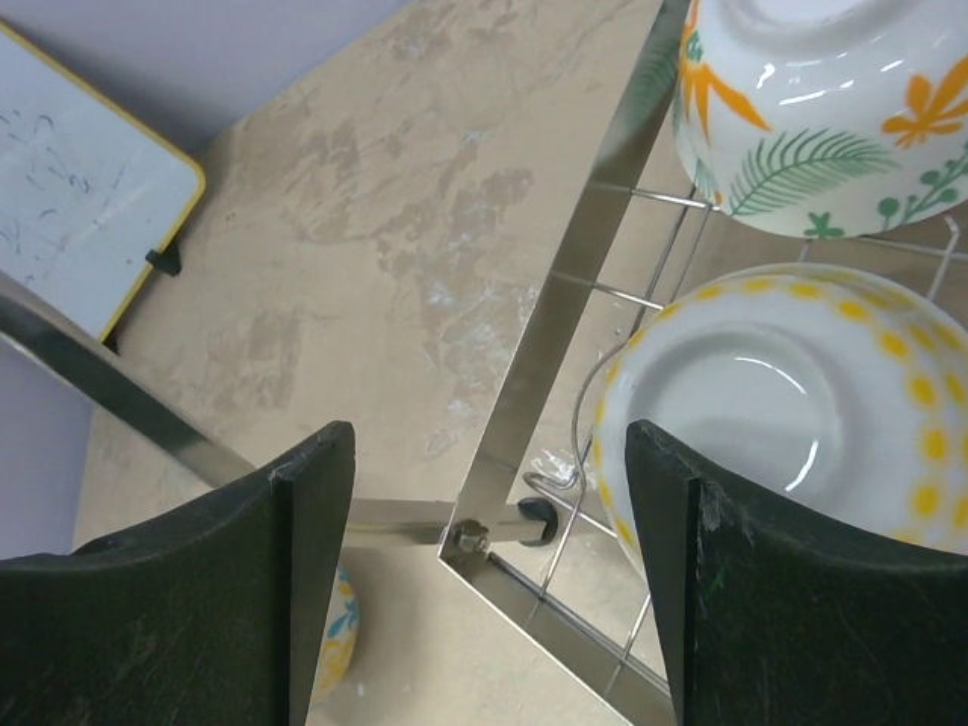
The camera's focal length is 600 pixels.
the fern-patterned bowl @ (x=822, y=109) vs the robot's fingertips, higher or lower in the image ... higher
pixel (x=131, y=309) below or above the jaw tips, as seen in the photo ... above
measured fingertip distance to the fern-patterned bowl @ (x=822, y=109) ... 122mm
